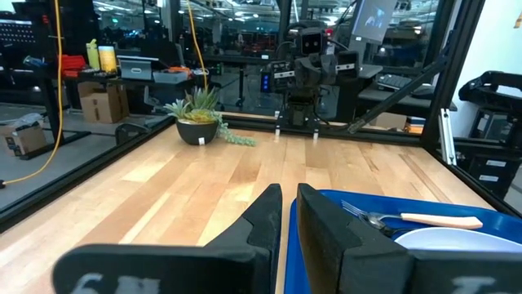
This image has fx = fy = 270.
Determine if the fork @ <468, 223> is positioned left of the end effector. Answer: No.
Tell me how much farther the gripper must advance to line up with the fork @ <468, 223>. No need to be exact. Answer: 0.23 m or so.
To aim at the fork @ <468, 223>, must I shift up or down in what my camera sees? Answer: Down.
